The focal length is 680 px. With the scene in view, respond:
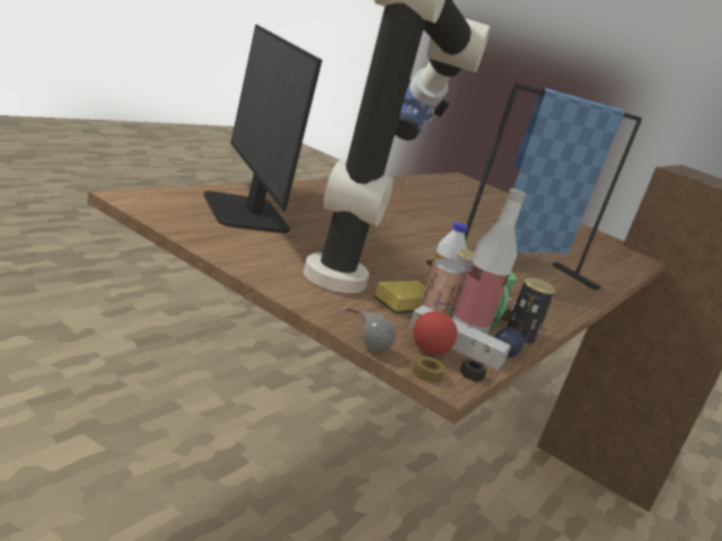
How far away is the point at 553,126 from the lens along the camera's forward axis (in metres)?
1.57

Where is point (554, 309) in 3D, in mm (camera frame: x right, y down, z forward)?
(464, 93, 1616)

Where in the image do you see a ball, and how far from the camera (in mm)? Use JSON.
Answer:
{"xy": [379, 335], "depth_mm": 1133}

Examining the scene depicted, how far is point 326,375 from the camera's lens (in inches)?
114.00

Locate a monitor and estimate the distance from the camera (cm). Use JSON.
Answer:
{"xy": [269, 131], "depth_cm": 153.6}

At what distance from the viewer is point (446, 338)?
46.22 inches

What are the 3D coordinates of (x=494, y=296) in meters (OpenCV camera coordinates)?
(0.249, 0.049, 1.262)

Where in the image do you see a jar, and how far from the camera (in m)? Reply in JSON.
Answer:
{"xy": [412, 117], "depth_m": 1.623}

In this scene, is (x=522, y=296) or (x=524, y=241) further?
(x=524, y=241)

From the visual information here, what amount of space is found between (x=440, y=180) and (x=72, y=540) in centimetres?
171.4

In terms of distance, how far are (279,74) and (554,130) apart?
2.109 feet

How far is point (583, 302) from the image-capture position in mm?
1726

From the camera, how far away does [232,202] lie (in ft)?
5.49

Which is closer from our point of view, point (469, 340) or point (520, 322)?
point (469, 340)

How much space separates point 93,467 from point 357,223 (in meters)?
1.26

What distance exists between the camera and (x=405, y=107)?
163.4 centimetres

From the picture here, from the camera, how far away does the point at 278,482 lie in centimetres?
219.6

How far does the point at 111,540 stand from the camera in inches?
71.92

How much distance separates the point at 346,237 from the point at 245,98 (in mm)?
598

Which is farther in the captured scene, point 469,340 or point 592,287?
point 592,287
